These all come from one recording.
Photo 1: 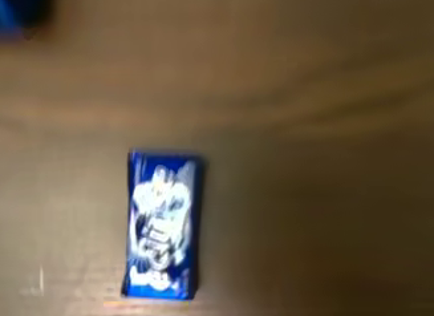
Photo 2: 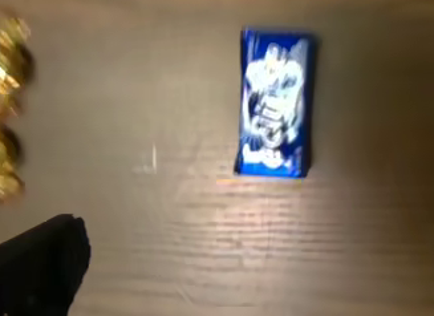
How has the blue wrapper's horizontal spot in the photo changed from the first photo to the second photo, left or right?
Right
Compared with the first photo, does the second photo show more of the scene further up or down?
Down
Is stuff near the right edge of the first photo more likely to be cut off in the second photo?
Yes
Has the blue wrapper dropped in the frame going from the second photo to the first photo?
Yes
